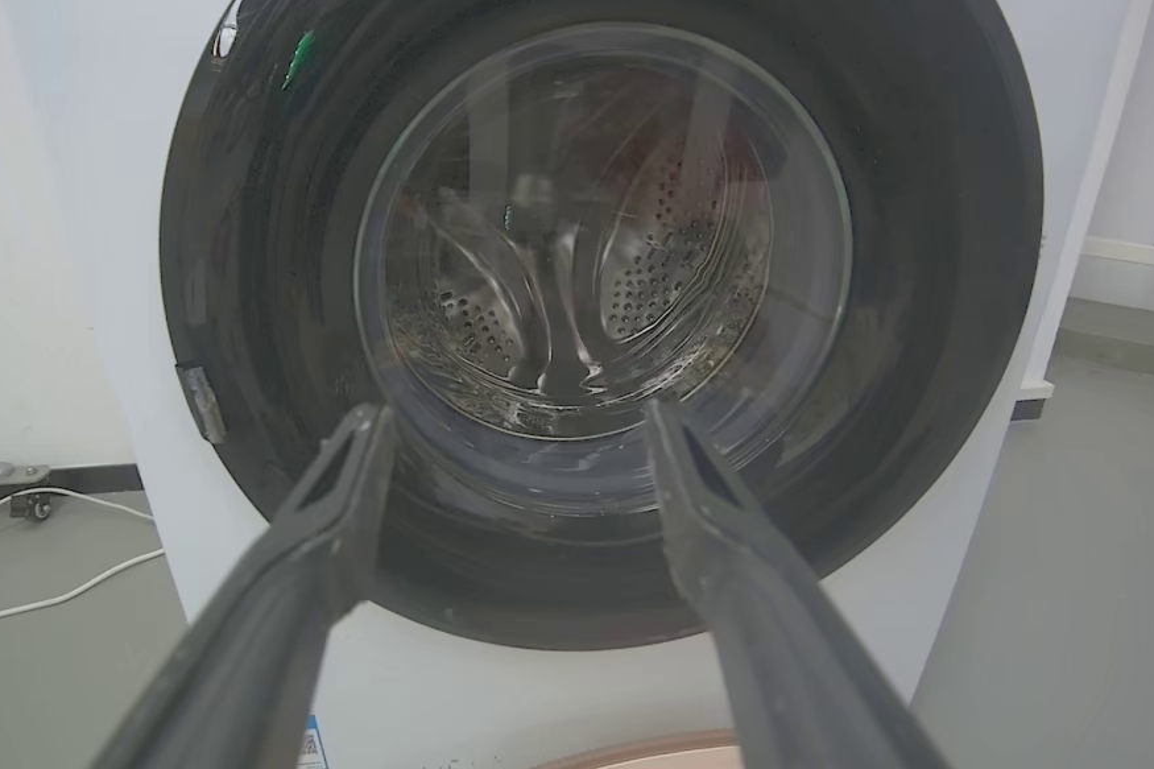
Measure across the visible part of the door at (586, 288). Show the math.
Actual size ≈ 48.8 cm
Edge pixels: (161, 288), (1030, 288)
Apparent size = 1030 - 161 = 869 px
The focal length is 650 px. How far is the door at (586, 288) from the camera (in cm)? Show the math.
Distance from the camera = focal length · actual size / apparent size = 650 · 48.8 / 869 = 36.5 cm
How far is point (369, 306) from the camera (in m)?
0.401
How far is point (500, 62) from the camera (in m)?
0.344
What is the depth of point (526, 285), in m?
0.443
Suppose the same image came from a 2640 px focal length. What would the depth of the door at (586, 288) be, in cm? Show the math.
Distance from the camera = focal length · actual size / apparent size = 2640 · 48.8 / 869 = 148.3 cm
